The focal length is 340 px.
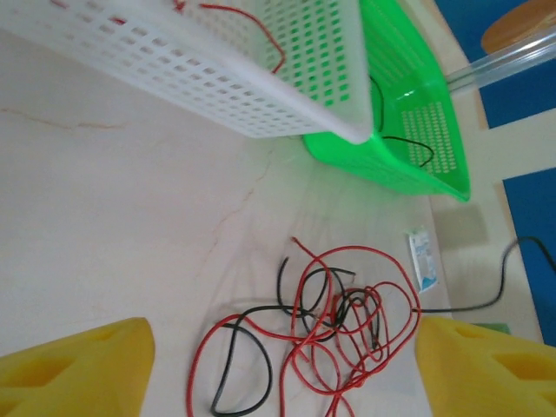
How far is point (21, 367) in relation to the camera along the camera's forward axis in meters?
0.07

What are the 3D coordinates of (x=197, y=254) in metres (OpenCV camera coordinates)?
(-0.060, 0.035, 0.252)

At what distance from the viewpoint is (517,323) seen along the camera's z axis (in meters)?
0.63

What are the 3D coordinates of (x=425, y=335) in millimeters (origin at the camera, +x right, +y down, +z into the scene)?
(38, 33, 89)

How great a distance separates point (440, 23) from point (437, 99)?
129 millimetres

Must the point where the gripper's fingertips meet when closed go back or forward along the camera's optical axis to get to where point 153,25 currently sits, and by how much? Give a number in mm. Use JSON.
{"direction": "forward", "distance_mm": 47}

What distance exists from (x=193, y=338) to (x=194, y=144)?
14.5 cm

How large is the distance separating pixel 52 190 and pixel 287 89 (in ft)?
0.47

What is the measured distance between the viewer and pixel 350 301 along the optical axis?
37.6 centimetres

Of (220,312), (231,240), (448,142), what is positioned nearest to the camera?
(220,312)

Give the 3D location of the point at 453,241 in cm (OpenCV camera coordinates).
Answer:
(37.1, 7.0, 71.9)

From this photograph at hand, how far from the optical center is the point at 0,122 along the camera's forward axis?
7.04 inches

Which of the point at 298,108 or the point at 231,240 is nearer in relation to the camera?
the point at 298,108

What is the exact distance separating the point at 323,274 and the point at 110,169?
23.3 cm

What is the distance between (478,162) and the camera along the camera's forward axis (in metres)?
0.71

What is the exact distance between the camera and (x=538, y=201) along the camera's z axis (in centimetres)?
63.2

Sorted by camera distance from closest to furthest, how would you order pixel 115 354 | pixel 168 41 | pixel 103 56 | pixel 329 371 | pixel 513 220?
pixel 115 354
pixel 168 41
pixel 103 56
pixel 329 371
pixel 513 220

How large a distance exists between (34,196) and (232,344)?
6.32 inches

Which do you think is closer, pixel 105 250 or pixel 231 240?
pixel 105 250

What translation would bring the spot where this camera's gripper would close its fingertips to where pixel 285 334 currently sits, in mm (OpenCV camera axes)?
(4, 76, 207)

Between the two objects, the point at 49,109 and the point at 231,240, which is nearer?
the point at 49,109

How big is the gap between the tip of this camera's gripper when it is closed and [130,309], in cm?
14.8

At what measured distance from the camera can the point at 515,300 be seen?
0.63 m

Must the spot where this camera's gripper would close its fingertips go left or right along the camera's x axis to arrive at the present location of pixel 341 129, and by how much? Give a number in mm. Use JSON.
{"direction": "right", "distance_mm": 43}

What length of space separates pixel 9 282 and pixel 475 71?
833mm

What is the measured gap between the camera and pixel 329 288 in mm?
336

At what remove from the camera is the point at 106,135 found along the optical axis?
0.22 meters
